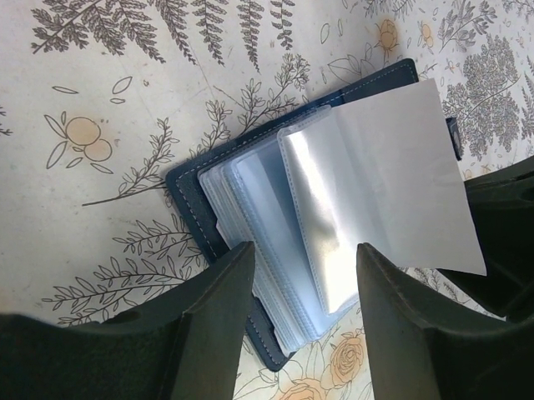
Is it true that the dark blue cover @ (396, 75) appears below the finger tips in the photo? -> nope
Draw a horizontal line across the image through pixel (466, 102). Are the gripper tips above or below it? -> below
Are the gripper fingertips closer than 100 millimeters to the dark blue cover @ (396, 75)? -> nope
